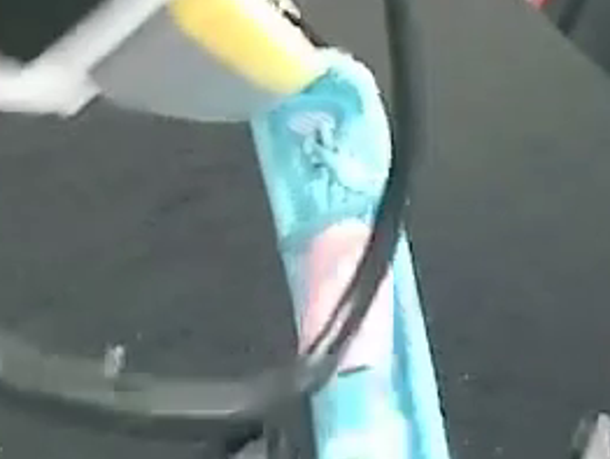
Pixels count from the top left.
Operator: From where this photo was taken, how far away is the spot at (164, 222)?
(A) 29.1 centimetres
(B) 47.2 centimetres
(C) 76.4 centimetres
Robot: (B)
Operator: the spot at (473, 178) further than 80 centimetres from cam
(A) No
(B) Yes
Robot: (A)
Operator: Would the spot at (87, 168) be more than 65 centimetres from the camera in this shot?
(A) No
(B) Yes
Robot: (A)
